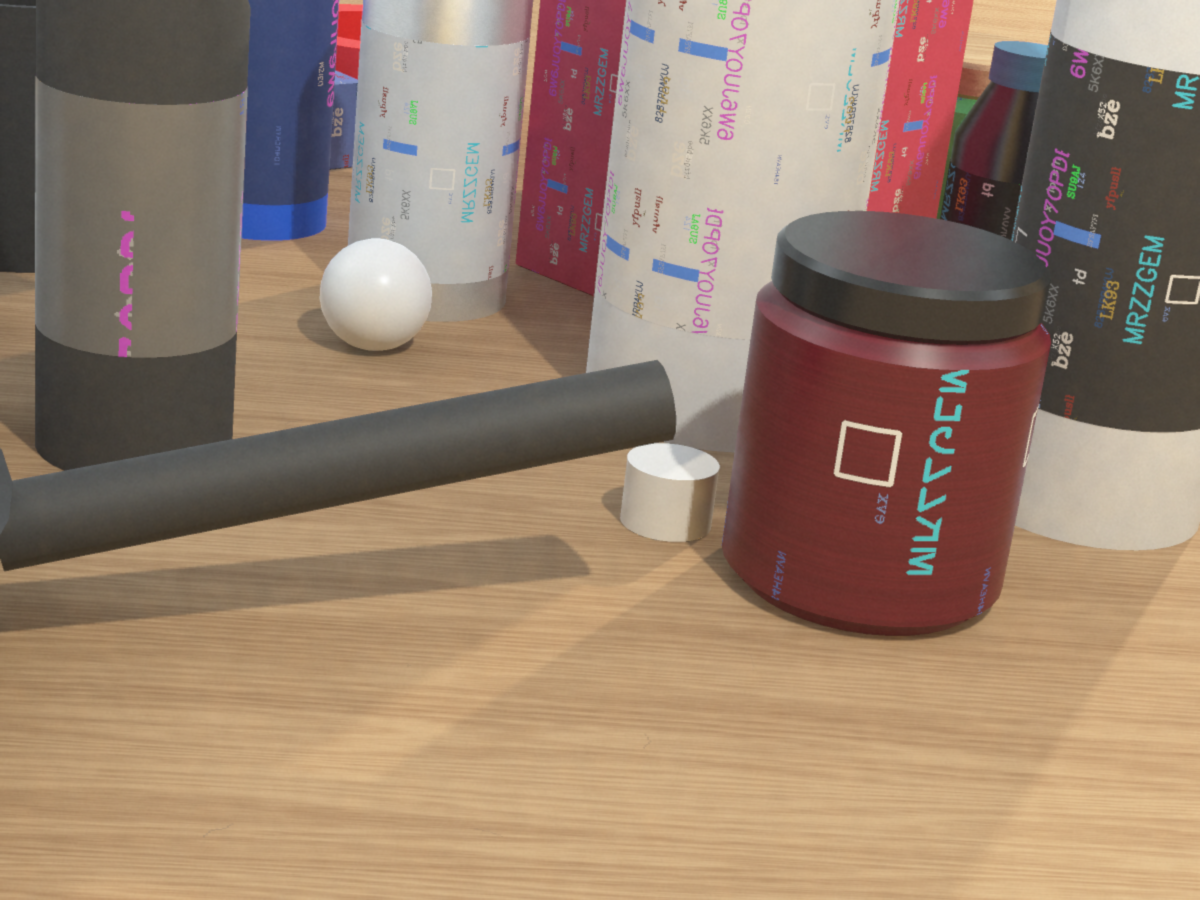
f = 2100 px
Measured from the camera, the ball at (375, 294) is 728 mm away.
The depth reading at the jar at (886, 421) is 554 mm.
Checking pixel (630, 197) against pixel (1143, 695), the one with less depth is pixel (1143, 695).
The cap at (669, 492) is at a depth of 620 mm.
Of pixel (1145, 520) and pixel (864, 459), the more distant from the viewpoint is pixel (1145, 520).
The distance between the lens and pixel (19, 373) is 696 mm.
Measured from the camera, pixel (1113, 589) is 629 mm away.
